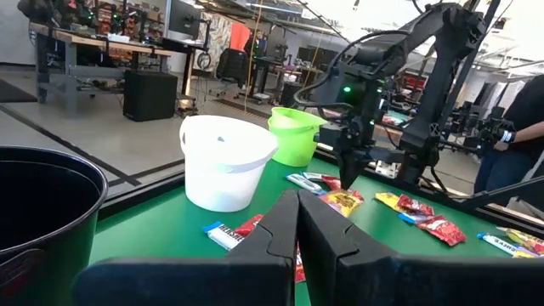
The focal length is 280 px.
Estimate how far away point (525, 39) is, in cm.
378.4
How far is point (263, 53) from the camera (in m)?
4.832
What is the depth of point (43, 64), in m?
3.211
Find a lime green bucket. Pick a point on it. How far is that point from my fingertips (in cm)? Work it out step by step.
Where the fingertips would meet: at (299, 203), depth ≈ 11.0 cm
Lime green bucket: at (293, 124), depth ≈ 63.6 cm
Ahead = object depth - fingertip depth = 63.6 - 11.0 = 52.6 cm
Right of the fingertips ≈ 3.5 cm
Down from the fingertips ≈ -9.0 cm
Distance = √(ahead² + right² + down²) = √(52.6² + 3.5² + (-9.0)²) = 53.5 cm
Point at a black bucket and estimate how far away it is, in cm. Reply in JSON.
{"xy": [53, 185], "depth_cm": 24.5}
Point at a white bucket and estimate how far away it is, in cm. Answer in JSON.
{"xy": [222, 189], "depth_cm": 40.4}
